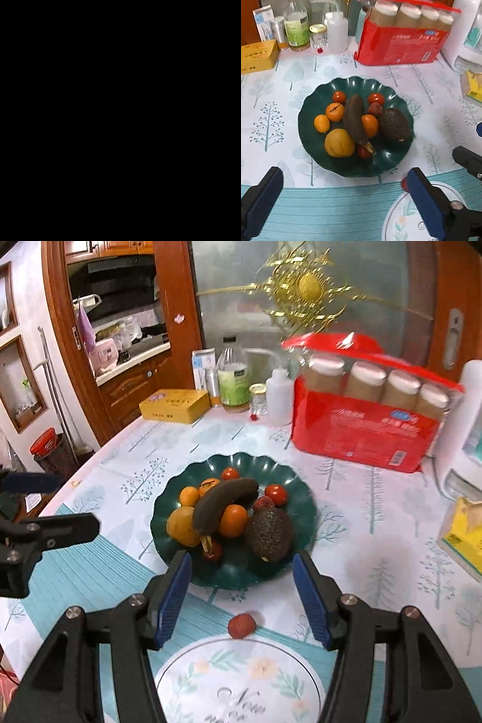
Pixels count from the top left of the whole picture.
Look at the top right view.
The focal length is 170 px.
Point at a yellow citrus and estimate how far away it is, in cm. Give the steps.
Position in the image: (339, 144)
Opposite edges: (324, 143), (354, 143)
Size in pixels = 354 − 324 = 30 px
Real size ≈ 5.2 cm
Distance from the camera = focal length × real size / size in pixels = 170 × 5.2 / 30 = 29.5 cm
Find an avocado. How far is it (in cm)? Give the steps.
Position in the image: (394, 124)
Opposite edges: (388, 108), (400, 141)
Size in pixels = √((400 − 388)² + (141 − 108)²) = 35 px
Real size ≈ 6.6 cm
Distance from the camera = focal length × real size / size in pixels = 170 × 6.6 / 35 = 32.1 cm
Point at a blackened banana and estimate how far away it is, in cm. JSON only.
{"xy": [354, 117], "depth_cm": 29.4}
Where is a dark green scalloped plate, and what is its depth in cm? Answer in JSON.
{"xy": [385, 161], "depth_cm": 30.4}
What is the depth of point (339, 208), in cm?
27.2
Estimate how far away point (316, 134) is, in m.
0.333
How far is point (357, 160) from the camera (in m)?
0.313
